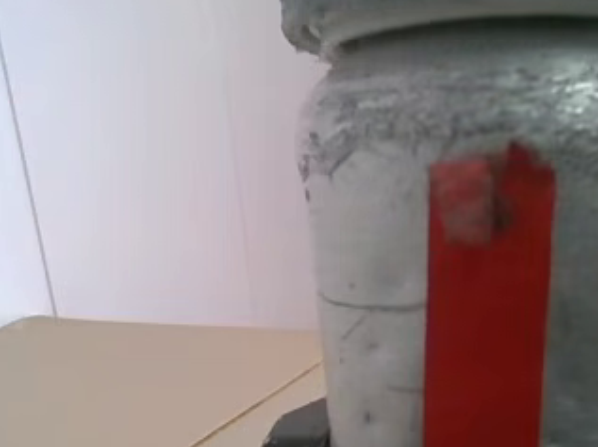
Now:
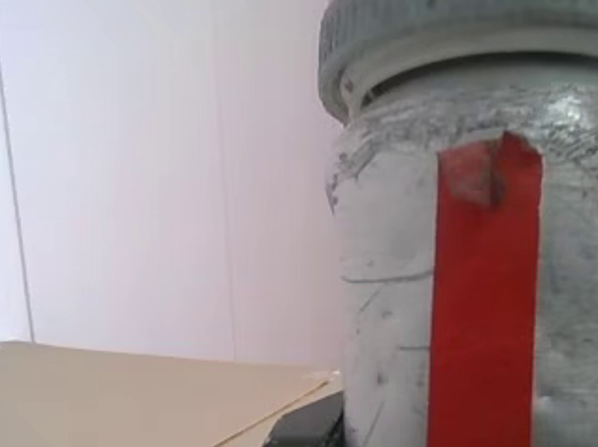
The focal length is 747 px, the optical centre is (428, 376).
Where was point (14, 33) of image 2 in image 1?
[11, 3]
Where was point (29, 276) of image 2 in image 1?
[46, 251]
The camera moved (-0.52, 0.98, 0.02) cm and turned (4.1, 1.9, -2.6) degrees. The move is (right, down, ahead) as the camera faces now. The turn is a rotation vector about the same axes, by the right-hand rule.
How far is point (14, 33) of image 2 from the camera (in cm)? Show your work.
Match in image 1: (11, 3)
Lens distortion: too large to triangulate
Depth ≈ 75.2 cm
